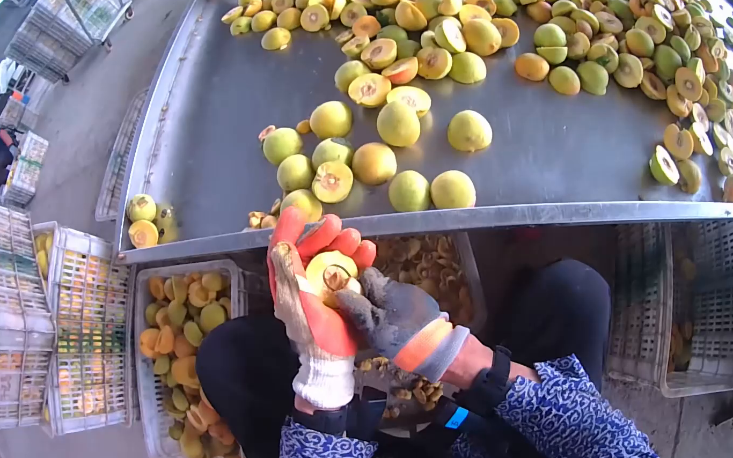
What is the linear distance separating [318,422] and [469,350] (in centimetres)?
17.4

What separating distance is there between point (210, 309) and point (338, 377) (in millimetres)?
435

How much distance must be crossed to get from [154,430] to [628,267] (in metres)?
1.29

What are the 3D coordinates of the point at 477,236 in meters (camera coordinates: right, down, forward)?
(0.293, 0.015, 0.841)

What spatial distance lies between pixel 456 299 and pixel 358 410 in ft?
1.10

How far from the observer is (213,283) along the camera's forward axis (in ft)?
2.16

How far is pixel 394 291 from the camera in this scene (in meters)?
0.33

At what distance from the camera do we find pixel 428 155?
0.50 m

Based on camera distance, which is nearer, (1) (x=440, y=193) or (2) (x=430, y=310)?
(2) (x=430, y=310)

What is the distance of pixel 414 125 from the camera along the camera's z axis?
0.45 metres

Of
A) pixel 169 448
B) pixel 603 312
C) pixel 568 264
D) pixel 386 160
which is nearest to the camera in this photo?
pixel 603 312

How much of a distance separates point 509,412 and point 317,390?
199mm

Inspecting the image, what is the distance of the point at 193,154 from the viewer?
1.914 ft

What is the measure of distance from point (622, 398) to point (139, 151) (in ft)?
4.33

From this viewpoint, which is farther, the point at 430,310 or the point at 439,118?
the point at 439,118

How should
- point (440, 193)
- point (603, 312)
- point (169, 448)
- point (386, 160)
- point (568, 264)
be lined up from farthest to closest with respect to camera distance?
1. point (169, 448)
2. point (386, 160)
3. point (440, 193)
4. point (568, 264)
5. point (603, 312)

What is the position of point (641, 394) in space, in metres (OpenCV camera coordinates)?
(0.744, 0.413, 0.568)

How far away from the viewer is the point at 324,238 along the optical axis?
0.35 m

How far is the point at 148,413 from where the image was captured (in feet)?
2.06

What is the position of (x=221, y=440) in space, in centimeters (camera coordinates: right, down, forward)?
(-34.3, 48.0, 59.8)

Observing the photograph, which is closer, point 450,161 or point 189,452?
point 450,161

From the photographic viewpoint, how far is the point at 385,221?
41.7cm

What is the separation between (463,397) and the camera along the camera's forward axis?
0.960 feet
